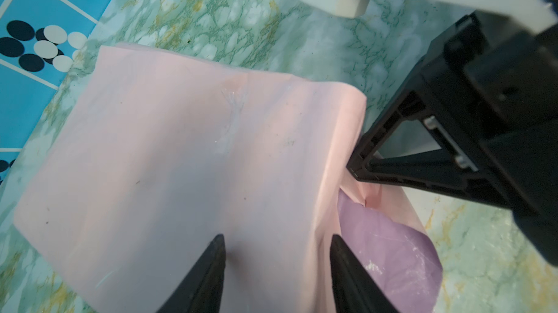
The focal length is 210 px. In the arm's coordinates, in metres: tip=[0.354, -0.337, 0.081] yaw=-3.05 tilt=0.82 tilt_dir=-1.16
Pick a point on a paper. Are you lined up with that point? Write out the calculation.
Paper: at (177, 163)
Where the gripper would land if it went straight down: (275, 246)
Error right in the image ~ -0.055 m
Error up in the image ~ 0.037 m
Image right, in the arm's axes = (cos(yaw), sin(yaw)) = (cos(-3.05), sin(-3.05)) = (-0.996, -0.091)
Image up, in the arm's axes = (-sin(yaw), cos(yaw)) = (0.091, -0.996)
Move = error right * image right + error up * image up = -0.055 * (-0.996, -0.091) + 0.037 * (0.091, -0.996) = (0.058, -0.032) m
Target = tip + move = (0.354, -0.337) + (0.058, -0.032) = (0.412, -0.369) m
Distance to move = sqrt(0.058**2 + (-0.032)**2) = 0.066 m
Lined up (within 0.02 m)? 0.066 >= 0.02, so no
